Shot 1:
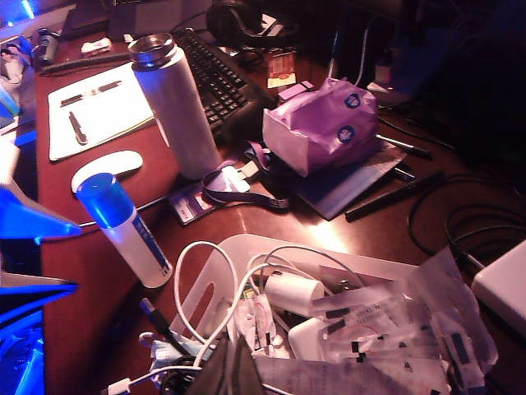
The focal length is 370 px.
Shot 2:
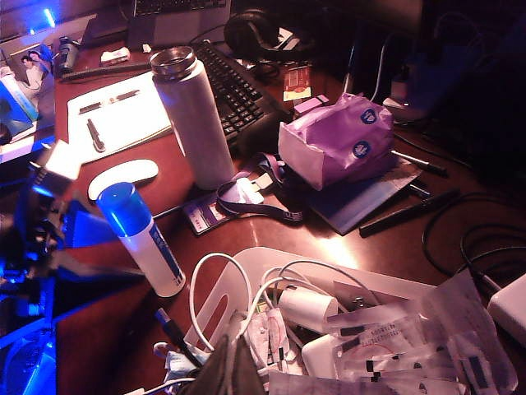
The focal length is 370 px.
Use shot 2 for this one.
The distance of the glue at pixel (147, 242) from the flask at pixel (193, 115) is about 18.1 centimeters.
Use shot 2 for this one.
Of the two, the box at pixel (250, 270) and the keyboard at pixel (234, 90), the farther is the keyboard.
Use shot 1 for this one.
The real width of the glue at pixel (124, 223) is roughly 3.8 centimeters.
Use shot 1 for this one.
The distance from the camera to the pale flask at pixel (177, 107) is 47.4 centimeters.
